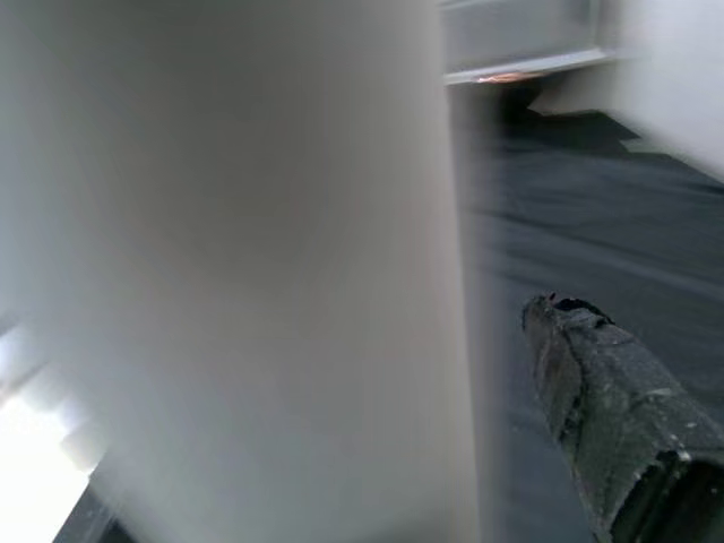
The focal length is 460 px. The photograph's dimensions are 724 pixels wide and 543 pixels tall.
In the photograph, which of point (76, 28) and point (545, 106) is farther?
point (545, 106)

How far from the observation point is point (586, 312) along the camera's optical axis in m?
0.078

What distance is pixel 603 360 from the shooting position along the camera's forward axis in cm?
6.9

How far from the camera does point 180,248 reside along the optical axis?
42 mm

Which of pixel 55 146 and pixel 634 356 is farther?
pixel 634 356

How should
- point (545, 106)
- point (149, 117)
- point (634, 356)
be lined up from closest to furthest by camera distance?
point (149, 117), point (634, 356), point (545, 106)

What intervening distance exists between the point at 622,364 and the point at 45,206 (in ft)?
0.242

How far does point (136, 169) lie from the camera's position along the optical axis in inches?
1.57

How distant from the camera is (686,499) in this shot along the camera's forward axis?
57 mm

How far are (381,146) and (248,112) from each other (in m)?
0.012

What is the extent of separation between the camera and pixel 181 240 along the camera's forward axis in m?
0.042

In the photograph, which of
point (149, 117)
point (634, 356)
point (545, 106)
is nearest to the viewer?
point (149, 117)

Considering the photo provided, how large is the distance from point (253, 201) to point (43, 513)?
336 millimetres

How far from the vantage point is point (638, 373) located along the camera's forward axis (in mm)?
64

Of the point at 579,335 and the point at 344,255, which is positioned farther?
the point at 579,335

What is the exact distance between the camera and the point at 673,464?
0.054 m

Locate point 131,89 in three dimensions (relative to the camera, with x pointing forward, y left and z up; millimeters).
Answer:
(39, 20, 15)

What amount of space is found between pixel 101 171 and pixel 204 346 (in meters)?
0.021

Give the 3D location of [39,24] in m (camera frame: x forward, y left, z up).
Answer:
(0.038, 0.026, 0.020)

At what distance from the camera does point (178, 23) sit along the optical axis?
0.043 m

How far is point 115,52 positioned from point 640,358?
7.6cm

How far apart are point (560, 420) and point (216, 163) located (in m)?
0.069

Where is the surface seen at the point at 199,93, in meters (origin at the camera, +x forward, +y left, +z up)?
(0.041, 0.014, 0.015)
